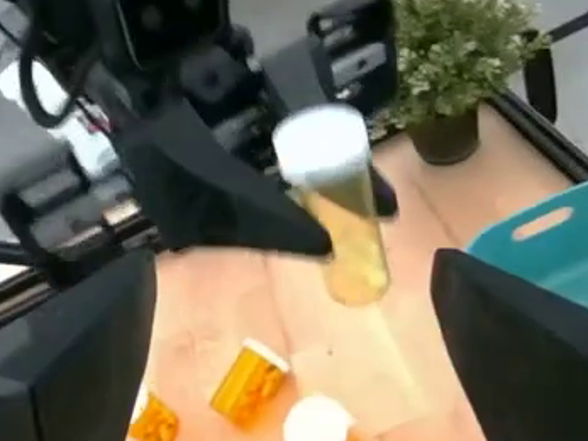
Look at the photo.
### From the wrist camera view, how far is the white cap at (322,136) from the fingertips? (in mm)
57

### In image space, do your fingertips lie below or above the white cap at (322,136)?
below

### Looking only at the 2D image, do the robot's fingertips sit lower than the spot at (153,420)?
no

